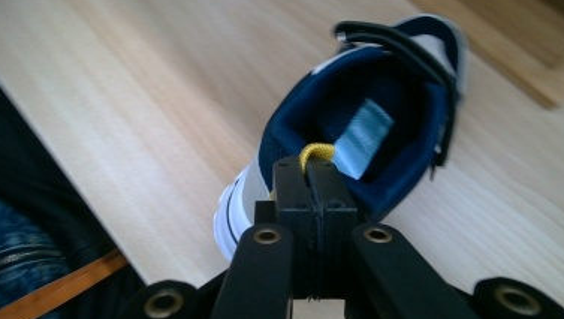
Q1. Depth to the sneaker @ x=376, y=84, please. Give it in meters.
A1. Around 0.139 m.

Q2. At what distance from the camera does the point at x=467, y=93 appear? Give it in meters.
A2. That's 0.259 m.

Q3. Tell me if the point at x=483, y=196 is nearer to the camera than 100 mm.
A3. No

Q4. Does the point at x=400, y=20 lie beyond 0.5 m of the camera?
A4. No

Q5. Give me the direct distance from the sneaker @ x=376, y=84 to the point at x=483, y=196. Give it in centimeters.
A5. approx 15.4 cm

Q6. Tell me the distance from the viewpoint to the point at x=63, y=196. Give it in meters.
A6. It's roughly 0.303 m from the lens.

